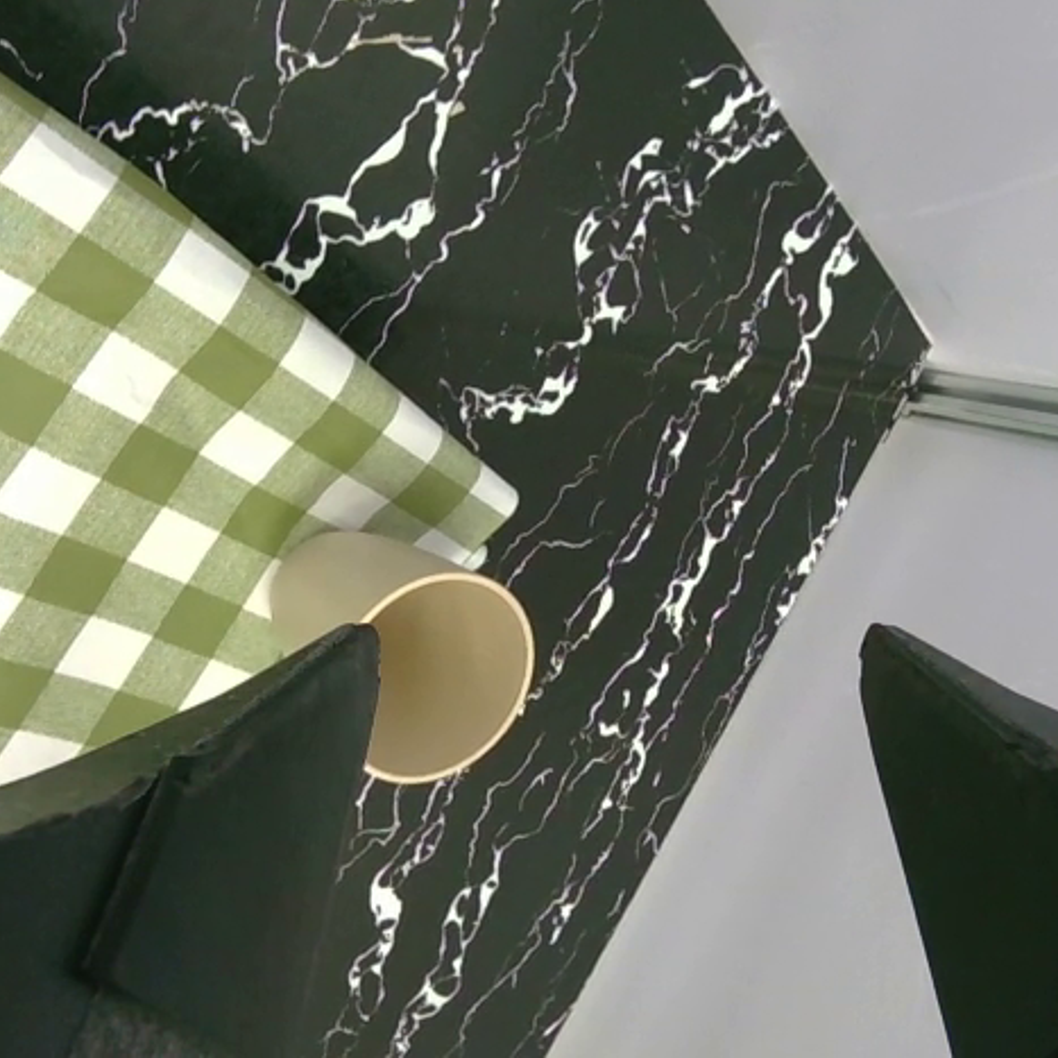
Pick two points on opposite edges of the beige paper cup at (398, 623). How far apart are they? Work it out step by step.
Actual size ≈ 10.8 cm
Edge pixels: (335, 533), (486, 749)
Size in pixels = √((486 − 335)² + (749 − 533)²) = 264 px
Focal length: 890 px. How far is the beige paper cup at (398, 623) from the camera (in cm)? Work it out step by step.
Distance = focal length × actual size ÷ size in pixels = 890 × 10.8 ÷ 264 = 36.4 cm
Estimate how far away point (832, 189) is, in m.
0.530
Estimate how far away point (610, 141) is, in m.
0.426
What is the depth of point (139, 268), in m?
0.297
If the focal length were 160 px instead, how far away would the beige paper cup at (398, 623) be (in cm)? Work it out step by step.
Distance = focal length × actual size ÷ size in pixels = 160 × 10.8 ÷ 264 = 6.5 cm
